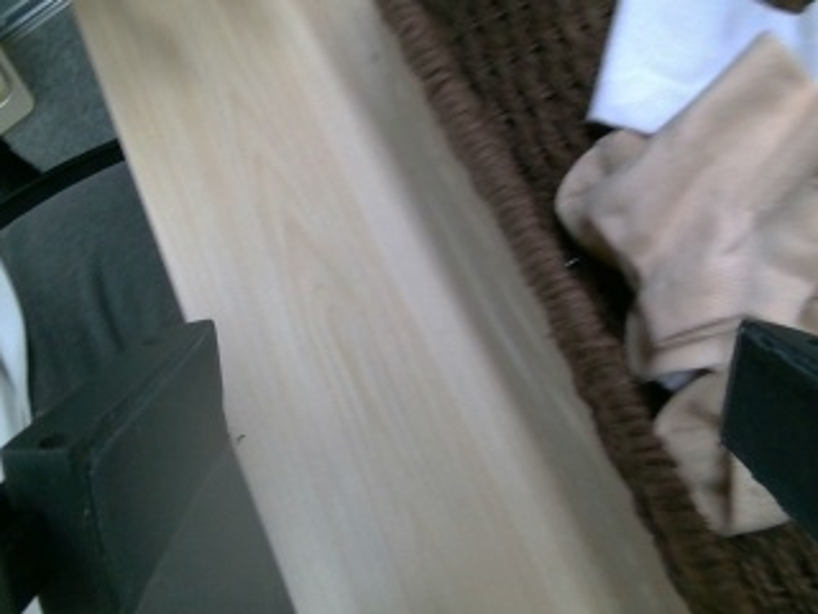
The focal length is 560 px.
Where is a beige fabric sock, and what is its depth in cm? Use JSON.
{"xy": [732, 208], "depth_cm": 19.3}
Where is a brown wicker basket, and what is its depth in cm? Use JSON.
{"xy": [502, 55], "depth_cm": 27.1}
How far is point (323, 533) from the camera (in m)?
0.253
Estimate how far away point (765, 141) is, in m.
0.183
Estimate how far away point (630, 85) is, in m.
0.243
